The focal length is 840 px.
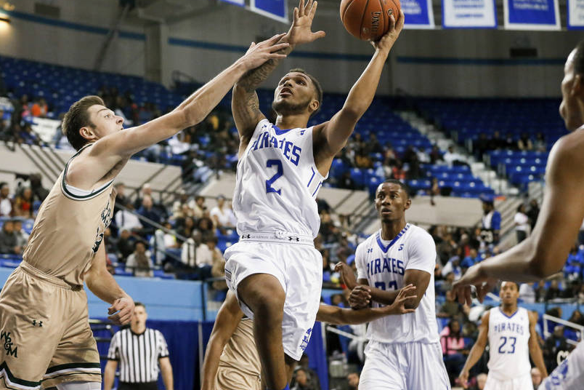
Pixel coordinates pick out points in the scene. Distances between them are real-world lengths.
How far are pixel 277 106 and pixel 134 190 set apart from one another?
633 inches

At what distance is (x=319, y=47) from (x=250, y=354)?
28.6m

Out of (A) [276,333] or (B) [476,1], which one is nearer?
(A) [276,333]

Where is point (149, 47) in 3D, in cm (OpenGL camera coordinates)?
(-500, 518, -2956)

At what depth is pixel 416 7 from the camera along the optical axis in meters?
16.8

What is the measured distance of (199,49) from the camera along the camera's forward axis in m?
30.5

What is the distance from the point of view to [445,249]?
789 inches

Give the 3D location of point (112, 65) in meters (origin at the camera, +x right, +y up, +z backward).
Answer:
(-6.21, 4.48, -28.96)

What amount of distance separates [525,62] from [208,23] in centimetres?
1305

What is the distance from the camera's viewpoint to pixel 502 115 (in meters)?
32.8

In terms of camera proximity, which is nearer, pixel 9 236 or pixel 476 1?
pixel 9 236

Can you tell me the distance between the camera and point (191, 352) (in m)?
11.9

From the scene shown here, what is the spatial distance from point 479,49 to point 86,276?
31.7 metres

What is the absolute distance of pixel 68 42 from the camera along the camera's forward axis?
92.8 feet

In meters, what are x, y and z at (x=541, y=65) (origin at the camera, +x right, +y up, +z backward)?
(10.07, 5.23, -34.54)

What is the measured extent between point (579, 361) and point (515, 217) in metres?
21.4

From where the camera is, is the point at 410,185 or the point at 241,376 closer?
the point at 241,376

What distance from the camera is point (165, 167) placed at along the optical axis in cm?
2183

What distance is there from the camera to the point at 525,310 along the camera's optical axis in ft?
35.0

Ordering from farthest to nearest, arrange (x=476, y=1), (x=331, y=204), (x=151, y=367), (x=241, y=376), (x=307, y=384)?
1. (x=331, y=204)
2. (x=476, y=1)
3. (x=307, y=384)
4. (x=151, y=367)
5. (x=241, y=376)

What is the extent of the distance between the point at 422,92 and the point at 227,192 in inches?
578

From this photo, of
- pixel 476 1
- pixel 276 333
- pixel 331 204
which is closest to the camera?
pixel 276 333

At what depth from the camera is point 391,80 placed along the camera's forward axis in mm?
34262
